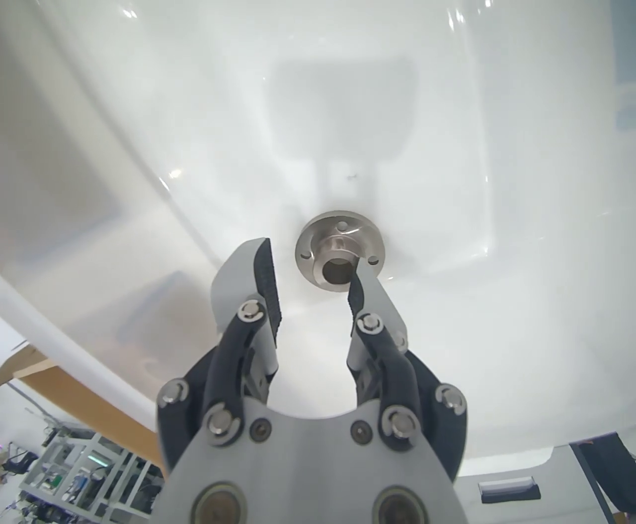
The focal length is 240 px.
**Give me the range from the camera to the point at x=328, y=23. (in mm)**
95

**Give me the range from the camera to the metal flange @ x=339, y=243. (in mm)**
135

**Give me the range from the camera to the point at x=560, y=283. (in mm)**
146

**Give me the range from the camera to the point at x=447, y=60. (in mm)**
96

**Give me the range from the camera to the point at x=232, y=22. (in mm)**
99

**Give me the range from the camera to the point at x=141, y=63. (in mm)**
112

